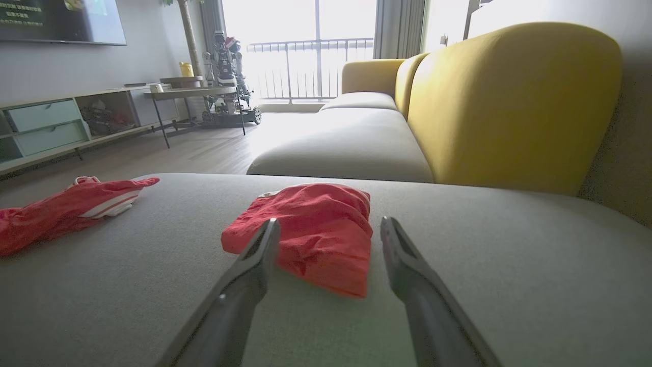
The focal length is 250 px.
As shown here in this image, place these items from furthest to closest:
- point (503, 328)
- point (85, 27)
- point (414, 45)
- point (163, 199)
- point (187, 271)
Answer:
point (414, 45)
point (85, 27)
point (163, 199)
point (187, 271)
point (503, 328)

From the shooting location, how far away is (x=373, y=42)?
3.511m

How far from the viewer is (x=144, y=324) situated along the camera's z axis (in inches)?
9.72

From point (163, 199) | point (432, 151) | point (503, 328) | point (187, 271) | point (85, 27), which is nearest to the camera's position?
point (503, 328)

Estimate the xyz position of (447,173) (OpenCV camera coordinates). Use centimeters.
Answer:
(33.3, -8.4, 68.7)

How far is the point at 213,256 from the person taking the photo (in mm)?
319

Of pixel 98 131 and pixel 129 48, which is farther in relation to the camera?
pixel 129 48

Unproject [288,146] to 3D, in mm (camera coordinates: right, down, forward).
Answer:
(-127, -193, 840)

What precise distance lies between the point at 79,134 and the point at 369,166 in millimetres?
2382

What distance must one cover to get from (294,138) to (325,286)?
2.542 feet

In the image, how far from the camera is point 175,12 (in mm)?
3099

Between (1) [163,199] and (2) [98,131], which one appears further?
(2) [98,131]

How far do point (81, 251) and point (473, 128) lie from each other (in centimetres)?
78.1

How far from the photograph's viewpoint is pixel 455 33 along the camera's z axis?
69.18 inches

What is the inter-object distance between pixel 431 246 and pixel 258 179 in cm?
38.2

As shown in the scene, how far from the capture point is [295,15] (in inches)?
142.09

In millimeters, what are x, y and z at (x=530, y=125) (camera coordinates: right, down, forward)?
(456, -174, 546)

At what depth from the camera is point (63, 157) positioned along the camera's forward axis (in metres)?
2.084

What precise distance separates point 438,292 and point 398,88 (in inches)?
92.17

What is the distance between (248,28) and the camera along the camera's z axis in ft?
12.373

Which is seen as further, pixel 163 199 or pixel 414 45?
pixel 414 45

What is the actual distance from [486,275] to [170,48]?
405.6 centimetres

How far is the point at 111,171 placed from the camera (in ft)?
5.956
